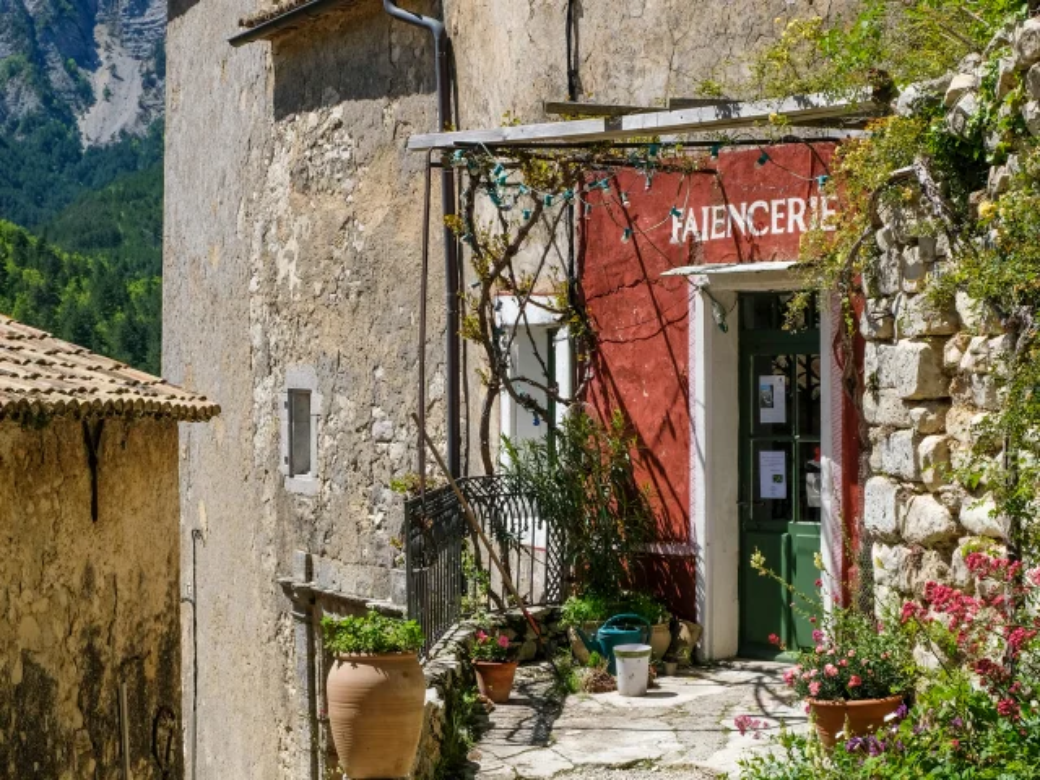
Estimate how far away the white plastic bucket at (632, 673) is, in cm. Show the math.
Edges: (632, 643), (632, 696)
Physical size: about 32.6 cm
Size in pixels = 696 - 643 = 53 px
Focal length: about 1590 px
Depth = focal length * physical size / size in pixels = 1590 * 32.6 / 53 = 978.0 cm
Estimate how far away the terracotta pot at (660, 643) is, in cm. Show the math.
Edges: (656, 623), (660, 660)
Physical size: about 24.2 cm
Size in pixels = sqrt((660 - 656)^2 + (660 - 623)^2) = 37 px
Depth = focal length * physical size / size in pixels = 1590 * 24.2 / 37 = 1039.9 cm
